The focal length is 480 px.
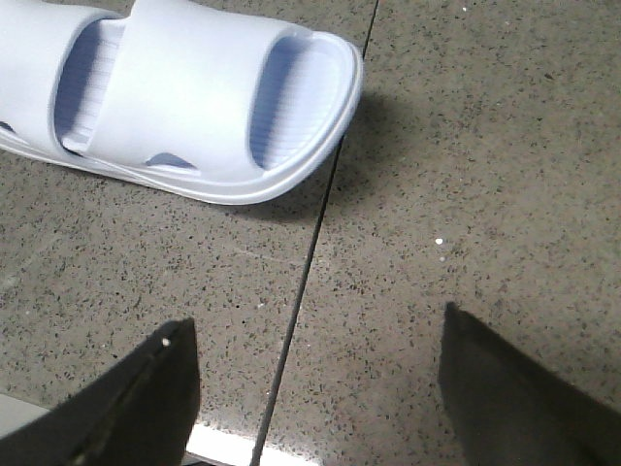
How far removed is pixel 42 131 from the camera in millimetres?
274

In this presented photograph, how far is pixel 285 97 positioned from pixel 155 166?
0.084 metres

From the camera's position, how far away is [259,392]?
27.0 centimetres

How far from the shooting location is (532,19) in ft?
1.106

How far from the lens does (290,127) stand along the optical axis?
26.0cm

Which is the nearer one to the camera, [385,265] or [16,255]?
[385,265]

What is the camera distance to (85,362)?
299mm

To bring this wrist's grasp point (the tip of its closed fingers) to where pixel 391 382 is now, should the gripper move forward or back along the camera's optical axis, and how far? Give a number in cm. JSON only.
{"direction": "forward", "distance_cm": 14.2}

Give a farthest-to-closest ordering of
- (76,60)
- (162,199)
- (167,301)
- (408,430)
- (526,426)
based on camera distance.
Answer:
(162,199) → (167,301) → (76,60) → (408,430) → (526,426)

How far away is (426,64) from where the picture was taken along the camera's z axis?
1.113 ft

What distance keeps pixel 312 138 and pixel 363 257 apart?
0.084 m

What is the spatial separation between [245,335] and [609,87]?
0.899ft

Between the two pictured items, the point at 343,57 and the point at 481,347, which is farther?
the point at 343,57

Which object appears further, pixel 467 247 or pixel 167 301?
pixel 167 301

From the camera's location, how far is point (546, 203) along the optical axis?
11.08 inches

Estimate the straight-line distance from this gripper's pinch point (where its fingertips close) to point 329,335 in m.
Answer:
0.163

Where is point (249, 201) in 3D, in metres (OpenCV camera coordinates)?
(-0.032, -0.011, 0.263)

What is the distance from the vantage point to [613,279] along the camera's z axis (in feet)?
0.845

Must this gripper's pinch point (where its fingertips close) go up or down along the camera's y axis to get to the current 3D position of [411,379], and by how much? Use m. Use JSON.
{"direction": "down", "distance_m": 0.052}

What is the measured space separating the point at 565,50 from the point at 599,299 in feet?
0.555

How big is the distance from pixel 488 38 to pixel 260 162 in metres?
0.199

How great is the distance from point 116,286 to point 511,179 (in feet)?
0.852

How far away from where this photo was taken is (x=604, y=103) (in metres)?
0.300

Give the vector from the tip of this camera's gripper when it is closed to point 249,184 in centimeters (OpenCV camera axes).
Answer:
(-3.3, -5.1, 13.5)

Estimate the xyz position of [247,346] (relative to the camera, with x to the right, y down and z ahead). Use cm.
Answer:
(-3.5, 7.3, 28.3)

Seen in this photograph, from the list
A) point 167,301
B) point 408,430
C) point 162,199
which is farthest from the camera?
point 162,199

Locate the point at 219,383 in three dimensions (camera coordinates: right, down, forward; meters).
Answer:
(-0.051, 0.094, 0.277)
